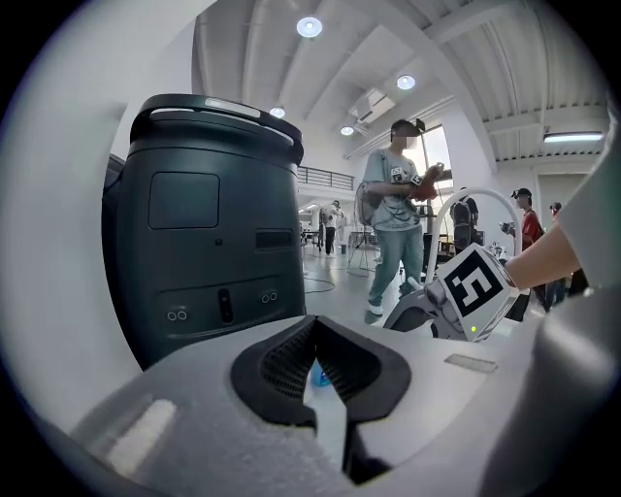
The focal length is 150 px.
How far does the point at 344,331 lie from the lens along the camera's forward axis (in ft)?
0.257

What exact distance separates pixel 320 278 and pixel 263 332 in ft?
7.712

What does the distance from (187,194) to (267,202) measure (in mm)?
192

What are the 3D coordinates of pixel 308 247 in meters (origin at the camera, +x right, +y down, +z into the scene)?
(-0.156, 0.042, 5.281)

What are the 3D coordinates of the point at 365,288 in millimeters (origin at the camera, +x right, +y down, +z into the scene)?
(719, 584, 1883)

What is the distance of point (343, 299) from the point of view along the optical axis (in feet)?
5.256

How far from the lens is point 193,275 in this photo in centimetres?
26.6

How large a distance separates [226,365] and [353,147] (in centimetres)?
781.7

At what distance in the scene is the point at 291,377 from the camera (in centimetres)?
7.0

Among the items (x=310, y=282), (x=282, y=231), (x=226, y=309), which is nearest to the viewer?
(x=226, y=309)

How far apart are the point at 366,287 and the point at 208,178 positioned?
2034 mm

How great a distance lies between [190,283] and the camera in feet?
0.860

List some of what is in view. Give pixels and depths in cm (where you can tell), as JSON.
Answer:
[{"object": "high white ceiling", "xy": [438, 49]}, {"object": "tall dark machine", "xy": [213, 224], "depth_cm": 28.9}]

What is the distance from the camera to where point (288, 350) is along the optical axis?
7.0cm

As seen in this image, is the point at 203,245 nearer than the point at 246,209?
Yes

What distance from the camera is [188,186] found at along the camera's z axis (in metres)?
0.247

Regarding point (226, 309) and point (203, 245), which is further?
point (226, 309)

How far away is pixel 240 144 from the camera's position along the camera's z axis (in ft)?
1.000
